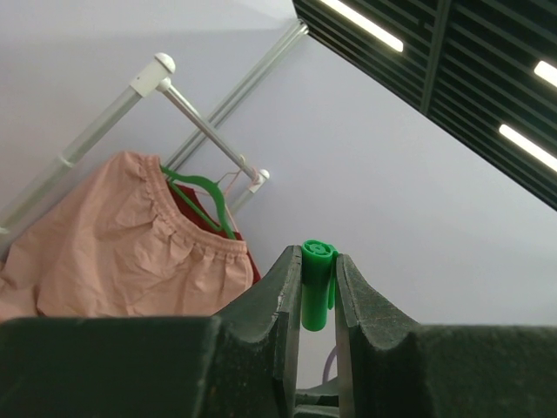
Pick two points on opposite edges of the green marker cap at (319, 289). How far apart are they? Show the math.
Actual span ≈ 3.6 cm
Edge pixels: (319, 240), (319, 330)
Span in the image = 330 - 240 = 90 px
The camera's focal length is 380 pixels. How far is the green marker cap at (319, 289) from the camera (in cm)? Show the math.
Distance = focal length · actual span / span in the image = 380 · 3.6 / 90 = 15.2 cm
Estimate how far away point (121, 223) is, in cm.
76.0
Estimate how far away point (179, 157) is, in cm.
101.4
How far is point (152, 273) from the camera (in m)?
0.74
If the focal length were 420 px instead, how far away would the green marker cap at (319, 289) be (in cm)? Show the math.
Distance = focal length · actual span / span in the image = 420 · 3.6 / 90 = 16.8 cm
